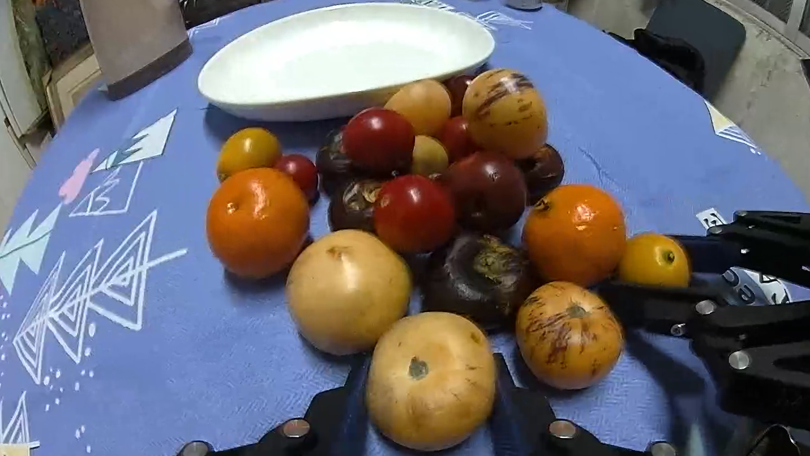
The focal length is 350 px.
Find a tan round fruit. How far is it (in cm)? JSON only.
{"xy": [430, 386], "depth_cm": 9.3}
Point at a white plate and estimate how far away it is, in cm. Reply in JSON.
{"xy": [333, 61], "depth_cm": 27.1}
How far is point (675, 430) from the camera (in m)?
0.108
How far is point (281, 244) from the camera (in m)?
0.130
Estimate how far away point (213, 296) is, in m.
0.141
